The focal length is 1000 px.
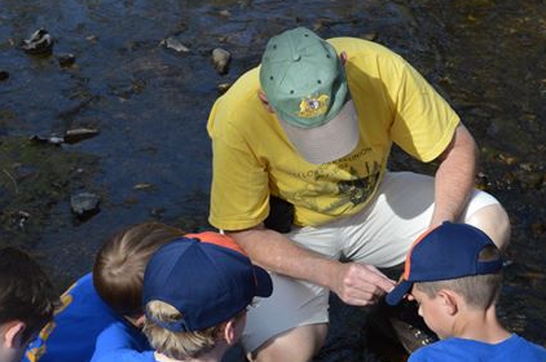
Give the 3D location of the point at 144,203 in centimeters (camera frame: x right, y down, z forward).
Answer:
(-74, 13, 584)

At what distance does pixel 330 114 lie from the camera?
12.9ft

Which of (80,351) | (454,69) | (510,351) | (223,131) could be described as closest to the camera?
(510,351)

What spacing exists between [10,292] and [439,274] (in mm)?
1334

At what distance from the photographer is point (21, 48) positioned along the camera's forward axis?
7.41m

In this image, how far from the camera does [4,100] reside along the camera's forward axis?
6825mm

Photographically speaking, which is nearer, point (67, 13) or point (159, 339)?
point (159, 339)

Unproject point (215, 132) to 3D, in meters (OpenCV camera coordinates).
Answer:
(-0.24, -0.21, 4.38)

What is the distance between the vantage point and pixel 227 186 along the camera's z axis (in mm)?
4381

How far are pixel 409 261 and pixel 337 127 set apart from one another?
1051 millimetres

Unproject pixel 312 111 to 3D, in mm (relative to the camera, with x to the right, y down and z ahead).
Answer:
(155, -266, 3910)

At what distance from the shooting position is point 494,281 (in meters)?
2.91

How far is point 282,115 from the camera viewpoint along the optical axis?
3.98 m

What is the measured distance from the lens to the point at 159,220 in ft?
18.8

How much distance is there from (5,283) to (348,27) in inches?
192

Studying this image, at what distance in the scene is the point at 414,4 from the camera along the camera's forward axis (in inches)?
312

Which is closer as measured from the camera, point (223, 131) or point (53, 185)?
point (223, 131)

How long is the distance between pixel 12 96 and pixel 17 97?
0.04 metres

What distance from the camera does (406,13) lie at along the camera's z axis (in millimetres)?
7799

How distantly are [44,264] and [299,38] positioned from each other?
83.6 inches

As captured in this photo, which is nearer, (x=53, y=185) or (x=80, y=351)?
(x=80, y=351)

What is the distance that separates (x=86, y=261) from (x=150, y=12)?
3056 millimetres

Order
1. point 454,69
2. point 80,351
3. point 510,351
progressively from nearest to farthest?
1. point 510,351
2. point 80,351
3. point 454,69
